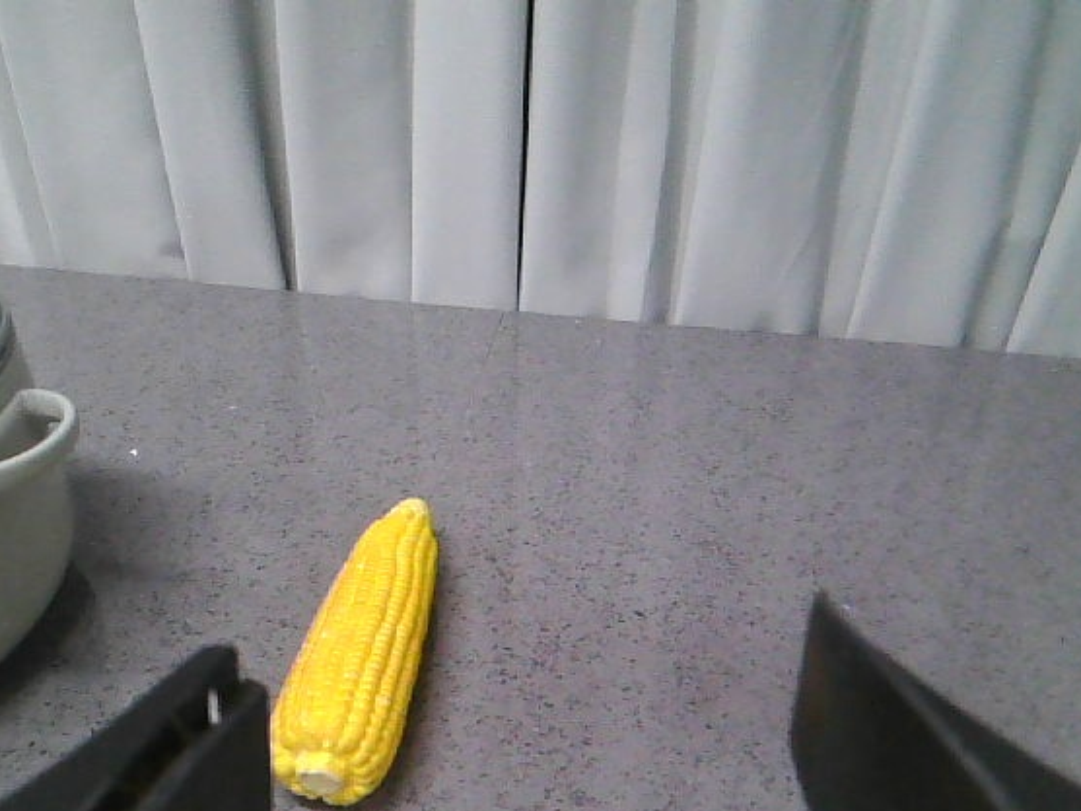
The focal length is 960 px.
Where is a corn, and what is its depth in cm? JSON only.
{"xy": [339, 718], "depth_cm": 36.3}
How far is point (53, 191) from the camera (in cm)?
80.3
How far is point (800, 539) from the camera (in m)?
0.54
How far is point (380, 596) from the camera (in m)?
0.42
